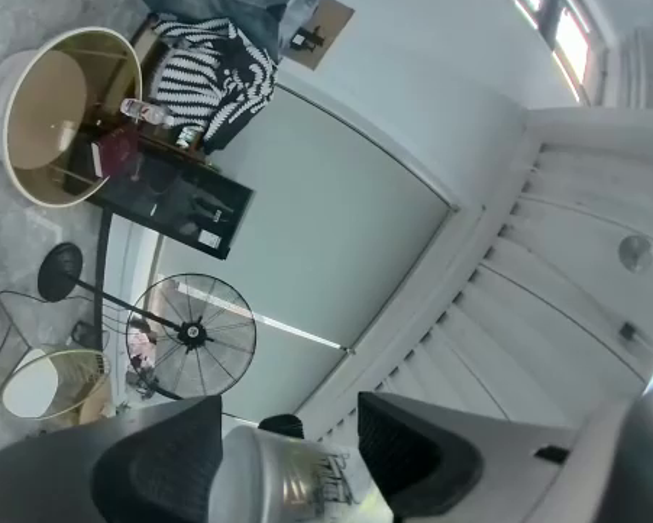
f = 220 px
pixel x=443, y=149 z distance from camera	1.5 m
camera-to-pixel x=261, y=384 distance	2.1 m
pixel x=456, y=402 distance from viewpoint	1.4 m
